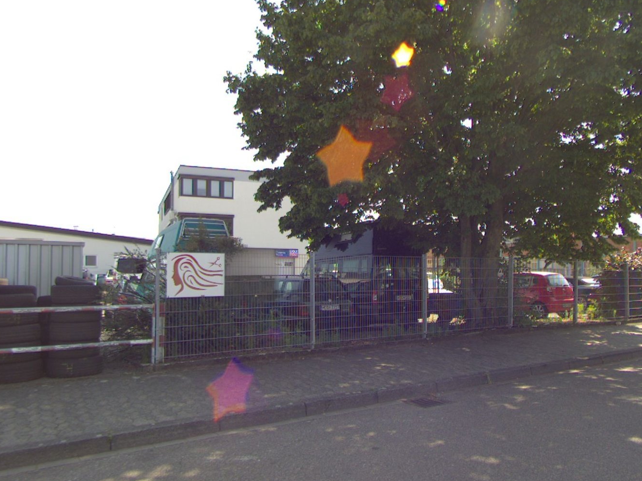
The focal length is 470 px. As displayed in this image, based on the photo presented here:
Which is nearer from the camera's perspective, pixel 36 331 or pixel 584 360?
pixel 36 331

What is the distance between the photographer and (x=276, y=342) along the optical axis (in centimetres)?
833

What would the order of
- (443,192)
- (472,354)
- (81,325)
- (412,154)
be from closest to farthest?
(81,325) < (472,354) < (443,192) < (412,154)

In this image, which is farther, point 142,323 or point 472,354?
point 472,354

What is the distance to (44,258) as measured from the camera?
9624 mm

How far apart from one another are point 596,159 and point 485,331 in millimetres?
5591

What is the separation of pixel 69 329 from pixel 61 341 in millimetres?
173

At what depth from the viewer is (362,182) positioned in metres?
8.33

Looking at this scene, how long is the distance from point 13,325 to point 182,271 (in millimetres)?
2129

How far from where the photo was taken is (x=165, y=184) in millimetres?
54886

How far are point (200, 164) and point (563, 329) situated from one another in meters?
39.0

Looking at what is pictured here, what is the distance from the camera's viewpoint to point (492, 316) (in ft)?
35.0

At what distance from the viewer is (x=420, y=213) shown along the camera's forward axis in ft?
42.0

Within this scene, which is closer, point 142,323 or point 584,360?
point 142,323

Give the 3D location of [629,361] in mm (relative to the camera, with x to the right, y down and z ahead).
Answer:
(5054, 1910, 7822)

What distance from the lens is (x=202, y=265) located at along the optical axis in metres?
6.74

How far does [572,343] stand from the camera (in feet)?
29.4

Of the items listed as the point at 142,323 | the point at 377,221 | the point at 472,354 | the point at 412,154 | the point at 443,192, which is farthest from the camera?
the point at 377,221

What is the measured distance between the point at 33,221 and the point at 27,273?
113ft

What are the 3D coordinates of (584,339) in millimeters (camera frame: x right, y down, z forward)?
(5208, 1879, 9462)

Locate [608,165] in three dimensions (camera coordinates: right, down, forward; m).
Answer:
(7.54, -1.90, 12.77)

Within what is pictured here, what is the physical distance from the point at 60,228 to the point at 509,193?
38448 mm

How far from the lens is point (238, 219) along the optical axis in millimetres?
45847
